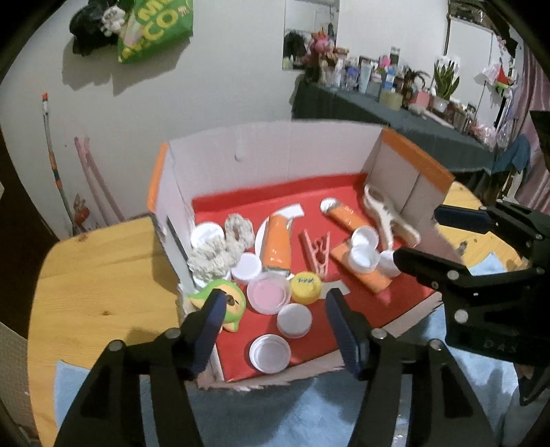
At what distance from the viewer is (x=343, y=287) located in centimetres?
19.1

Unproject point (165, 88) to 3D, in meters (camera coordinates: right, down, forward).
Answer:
(-0.477, -0.646, 0.650)

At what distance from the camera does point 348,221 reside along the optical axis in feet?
0.779

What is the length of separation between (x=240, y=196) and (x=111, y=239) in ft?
0.638

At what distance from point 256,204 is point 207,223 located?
69 millimetres

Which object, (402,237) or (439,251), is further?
(402,237)

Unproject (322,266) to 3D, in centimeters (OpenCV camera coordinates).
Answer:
(4.4, 2.7, 19.3)

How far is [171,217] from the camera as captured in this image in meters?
0.148

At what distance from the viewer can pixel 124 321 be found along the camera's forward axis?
0.534 ft

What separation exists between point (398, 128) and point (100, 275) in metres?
0.709

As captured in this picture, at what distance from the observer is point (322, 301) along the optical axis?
0.181 meters

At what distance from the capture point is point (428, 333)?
0.508ft

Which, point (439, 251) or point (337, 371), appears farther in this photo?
point (439, 251)

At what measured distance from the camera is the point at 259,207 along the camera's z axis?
258 millimetres

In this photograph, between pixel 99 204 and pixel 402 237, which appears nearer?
pixel 402 237

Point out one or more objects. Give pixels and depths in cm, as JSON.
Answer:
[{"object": "pink-lined lid", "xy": [268, 295], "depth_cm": 18.0}, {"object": "yellow cap", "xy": [305, 286], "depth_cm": 17.8}, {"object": "pink clothes peg", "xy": [317, 249], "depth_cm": 20.8}, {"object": "cardboard box", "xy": [264, 151], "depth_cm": 21.5}, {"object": "fluffy white scrunchie", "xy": [220, 254], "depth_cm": 18.0}, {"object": "blue cloth", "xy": [275, 413], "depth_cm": 12.0}]

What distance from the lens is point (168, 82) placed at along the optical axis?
2.076ft

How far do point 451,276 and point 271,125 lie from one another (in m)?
0.203
